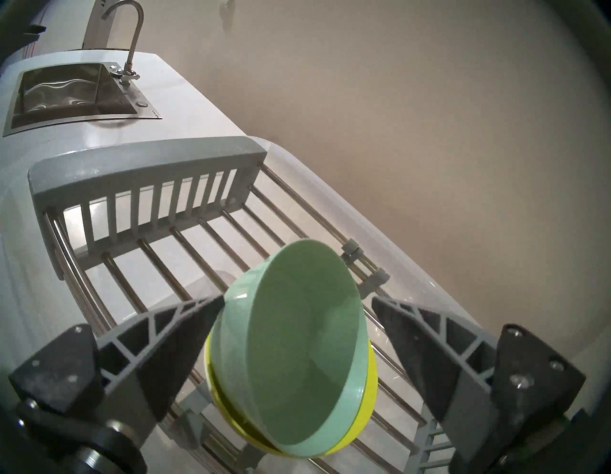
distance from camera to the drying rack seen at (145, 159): 0.16 meters
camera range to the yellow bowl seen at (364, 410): 0.13 meters
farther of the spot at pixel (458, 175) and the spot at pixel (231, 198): the spot at pixel (458, 175)
